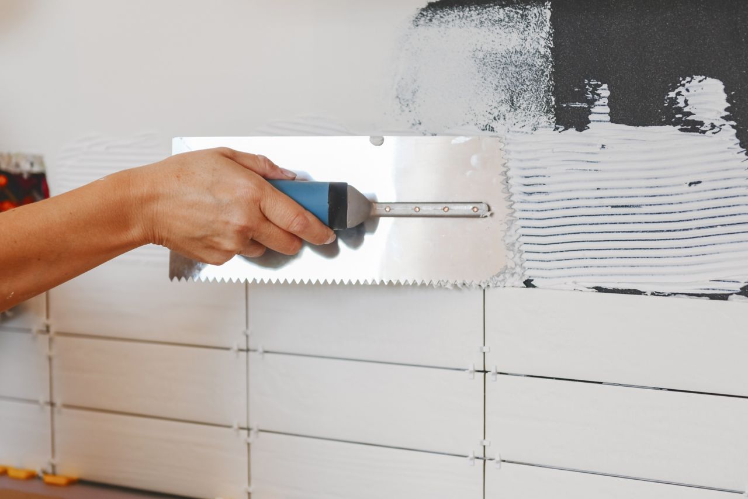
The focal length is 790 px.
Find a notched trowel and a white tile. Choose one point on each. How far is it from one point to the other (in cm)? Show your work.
Notched trowel: at (370, 227), depth ≈ 64.5 cm
White tile: at (369, 322), depth ≈ 70.8 cm
Difference across the image ≈ 8.4 cm
Depth difference = 70.8 − 64.5 = 6.3 cm
Straight-line distance = √(difference across the image² + depth difference²) = √(8.4² + 6.3²) = 10.5 cm
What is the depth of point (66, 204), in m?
0.574
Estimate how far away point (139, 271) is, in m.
0.776
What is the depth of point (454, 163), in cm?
63.9
